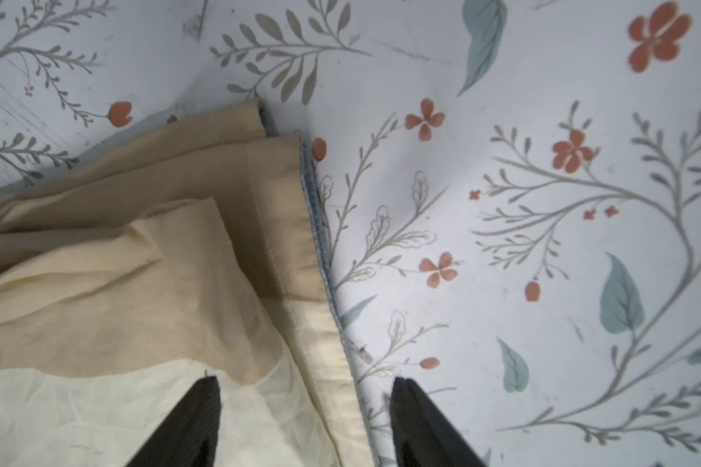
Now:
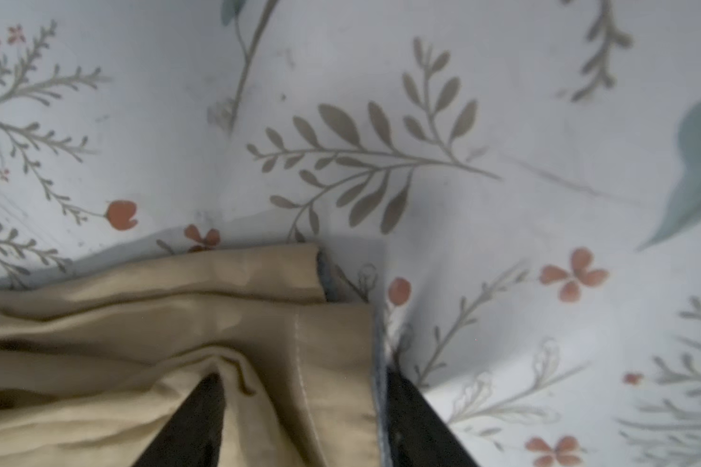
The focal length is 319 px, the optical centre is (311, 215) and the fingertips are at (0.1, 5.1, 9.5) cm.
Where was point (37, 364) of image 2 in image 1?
[46, 233]
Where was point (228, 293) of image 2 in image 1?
[198, 148]
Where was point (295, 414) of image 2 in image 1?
[252, 241]
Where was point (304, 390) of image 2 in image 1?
[257, 208]
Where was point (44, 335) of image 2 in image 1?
[55, 206]
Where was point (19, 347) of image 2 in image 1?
[33, 229]
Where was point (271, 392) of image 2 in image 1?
[228, 226]
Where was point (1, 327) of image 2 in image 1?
[21, 206]
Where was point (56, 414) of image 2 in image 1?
[56, 255]
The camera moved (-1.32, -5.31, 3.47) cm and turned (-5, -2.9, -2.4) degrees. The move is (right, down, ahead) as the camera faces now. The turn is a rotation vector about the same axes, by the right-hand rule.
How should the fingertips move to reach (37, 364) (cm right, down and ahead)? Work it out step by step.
Match in image 1: (46, 233)
Lens distortion: small
Corrected for the turn = (46, 233) rotated by (5, 2.9, 2.4) degrees = (72, 195)
Parallax in y = 195 − 364 = -169 px
Pixels from centre = 195 − 215 = -20 px
Depth = (focal length × move down − pixels from centre × move ahead) ÷ parallax = (319 × (-5.31) − (-20) × 3.47) ÷ (-169) = (-1693.89 − (-69.4)) ÷ (-169) = -1624.49 ÷ (-169) = 9.6 cm
Right of the camera ≈ -8.3 cm
Down from the camera ≈ 4.2 cm
Offset = (right, down, depth) − fingertips = (-8.3, 4.2, 9.6) − (0.1, 5.1, 9.5) = (-8.4, -0.9, 0.1) cm
Is that point where the fingertips would close? no
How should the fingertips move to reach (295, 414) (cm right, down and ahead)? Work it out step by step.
Match in image 1: (252, 241)
Lens distortion: small
Corrected for the turn = (252, 241) rotated by (5, 2.9, 2.4) degrees = (268, 211)
Parallax in y = 211 − 414 = -203 px
Pixels from centre = 211 − 215 = -4 px
Depth = (focal length × move down − pixels from centre × move ahead) ÷ parallax = (319 × (-5.31) − (-4) × 3.47) ÷ (-203) = (-1693.89 − (-13.88)) ÷ (-203) = -1680.01 ÷ (-203) = 8.3 cm
Right of the camera ≈ -0.4 cm
Down from the camera ≈ 4.8 cm
Offset = (right, down, depth) − fingertips = (-0.4, 4.8, 8.3) − (0.1, 5.1, 9.5) = (-0.5, -0.3, -1.2) cm
Is that point where the fingertips would close? yes
